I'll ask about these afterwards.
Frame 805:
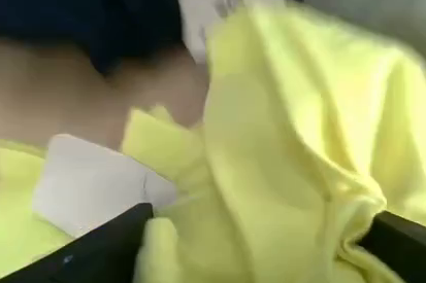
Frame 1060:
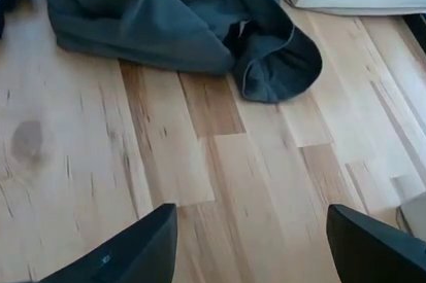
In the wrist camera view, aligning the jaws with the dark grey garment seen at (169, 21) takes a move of 0.06 meters to the left and 0.07 meters up.
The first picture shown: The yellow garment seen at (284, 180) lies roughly 0.02 meters from the fingertips.
